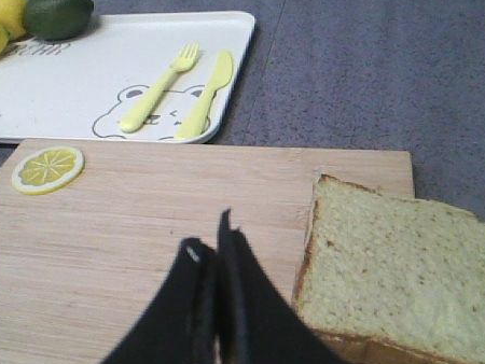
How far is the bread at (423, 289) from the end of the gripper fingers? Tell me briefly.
Close to 20.9cm.
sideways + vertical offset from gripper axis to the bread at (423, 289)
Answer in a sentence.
Move the gripper 11.2cm to the right and 10.8cm down.
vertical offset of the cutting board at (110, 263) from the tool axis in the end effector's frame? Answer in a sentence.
Go 13.4cm down.
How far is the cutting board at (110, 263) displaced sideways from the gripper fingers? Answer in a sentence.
That's 6.7cm to the left.
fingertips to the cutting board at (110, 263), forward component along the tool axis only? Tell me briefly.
Still 20.0cm.
